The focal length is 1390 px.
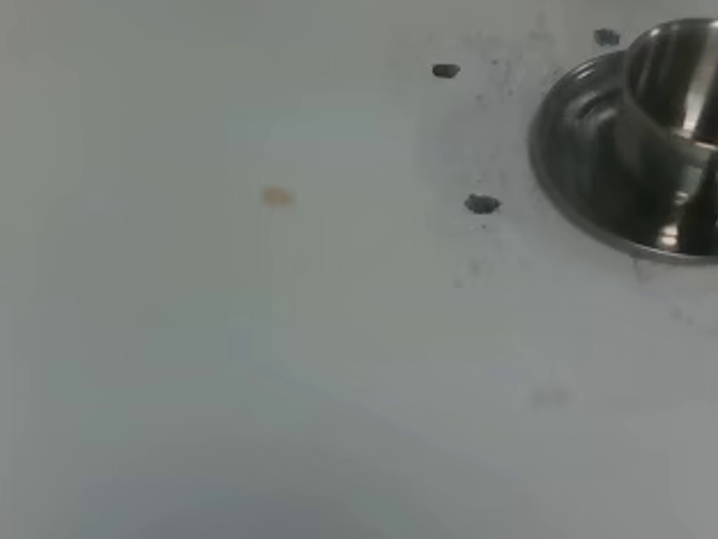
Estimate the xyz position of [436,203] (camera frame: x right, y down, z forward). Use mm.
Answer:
(26, -22, 474)

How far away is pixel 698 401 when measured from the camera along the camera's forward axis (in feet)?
1.425

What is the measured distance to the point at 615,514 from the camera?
0.409 metres

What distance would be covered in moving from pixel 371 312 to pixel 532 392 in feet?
0.185

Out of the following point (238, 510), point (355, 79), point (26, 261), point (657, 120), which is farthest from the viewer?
point (355, 79)

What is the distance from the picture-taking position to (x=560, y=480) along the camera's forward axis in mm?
414

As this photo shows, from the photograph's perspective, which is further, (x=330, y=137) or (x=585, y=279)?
(x=330, y=137)

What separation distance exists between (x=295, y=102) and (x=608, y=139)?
0.355 ft

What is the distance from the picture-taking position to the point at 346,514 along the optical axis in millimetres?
402

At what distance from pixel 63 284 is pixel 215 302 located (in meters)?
0.049

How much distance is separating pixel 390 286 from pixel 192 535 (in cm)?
10.8

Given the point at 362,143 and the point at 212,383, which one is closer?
the point at 212,383

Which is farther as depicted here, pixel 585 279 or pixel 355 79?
pixel 355 79

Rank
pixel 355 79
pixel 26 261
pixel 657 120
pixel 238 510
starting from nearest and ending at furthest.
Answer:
pixel 238 510
pixel 26 261
pixel 657 120
pixel 355 79

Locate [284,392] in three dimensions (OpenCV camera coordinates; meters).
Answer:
(-0.023, 0.038, 0.425)

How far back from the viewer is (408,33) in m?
0.522

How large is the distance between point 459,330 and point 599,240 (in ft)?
0.198

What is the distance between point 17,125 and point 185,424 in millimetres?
135

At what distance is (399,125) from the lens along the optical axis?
0.494 meters

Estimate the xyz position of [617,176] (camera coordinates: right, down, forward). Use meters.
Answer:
(0.084, -0.030, 0.470)

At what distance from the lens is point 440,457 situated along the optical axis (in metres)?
0.416

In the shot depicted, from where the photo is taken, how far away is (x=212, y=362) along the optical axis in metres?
0.430

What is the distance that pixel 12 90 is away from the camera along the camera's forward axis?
0.491 m
